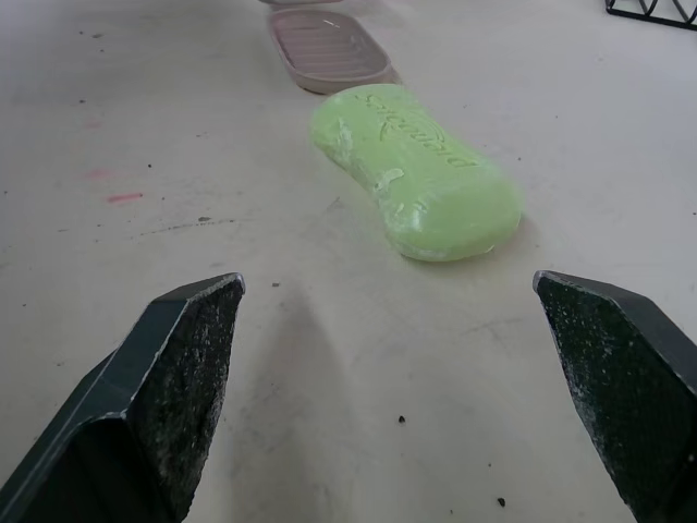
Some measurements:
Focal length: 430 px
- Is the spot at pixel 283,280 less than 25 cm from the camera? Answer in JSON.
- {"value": true}
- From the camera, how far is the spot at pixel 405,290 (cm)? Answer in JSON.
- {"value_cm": 13.1}
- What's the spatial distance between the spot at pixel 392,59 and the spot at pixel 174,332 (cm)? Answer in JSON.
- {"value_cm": 23.3}
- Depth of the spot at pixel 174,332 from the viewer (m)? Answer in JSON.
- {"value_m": 0.068}
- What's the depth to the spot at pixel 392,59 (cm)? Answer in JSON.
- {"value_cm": 25.3}
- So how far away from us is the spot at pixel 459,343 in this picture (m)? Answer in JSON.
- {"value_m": 0.119}
